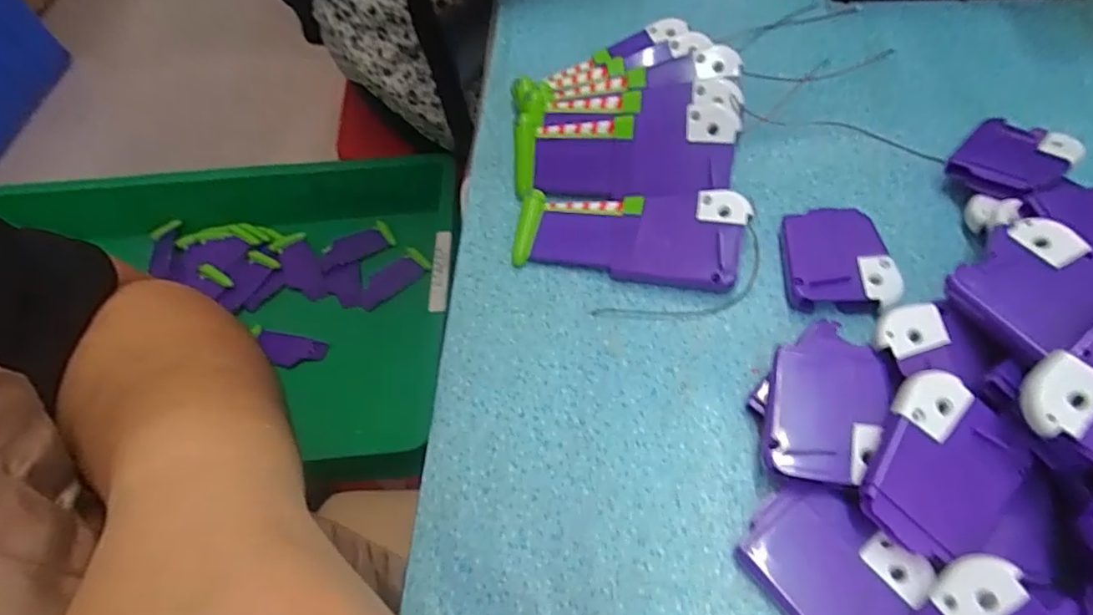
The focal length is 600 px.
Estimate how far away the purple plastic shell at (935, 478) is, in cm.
21.6
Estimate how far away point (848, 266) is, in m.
0.290
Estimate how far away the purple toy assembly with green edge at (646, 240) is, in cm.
30.8
